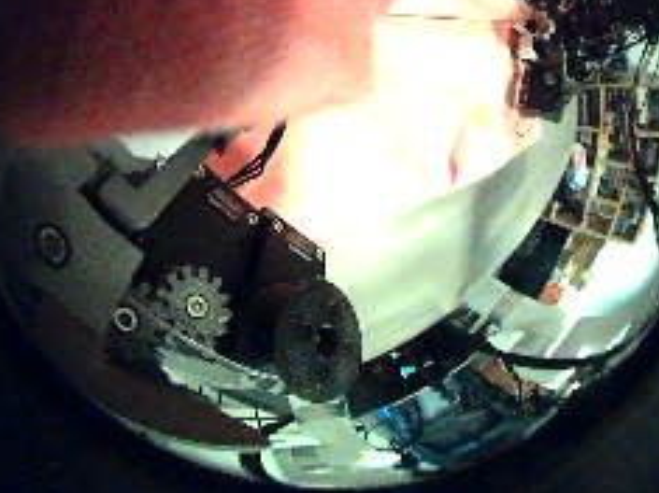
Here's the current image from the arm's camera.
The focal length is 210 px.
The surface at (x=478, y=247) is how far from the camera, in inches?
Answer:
Roughly 12.9 inches.
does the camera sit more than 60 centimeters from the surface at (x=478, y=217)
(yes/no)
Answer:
No.
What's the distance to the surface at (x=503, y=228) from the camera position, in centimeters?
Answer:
Roughly 34.1 centimeters.
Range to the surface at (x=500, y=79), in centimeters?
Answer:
Roughly 15.8 centimeters.
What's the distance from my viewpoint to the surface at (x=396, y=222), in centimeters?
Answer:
Roughly 22.0 centimeters.
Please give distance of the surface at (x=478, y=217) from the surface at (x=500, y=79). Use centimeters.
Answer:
Roughly 19.1 centimeters.
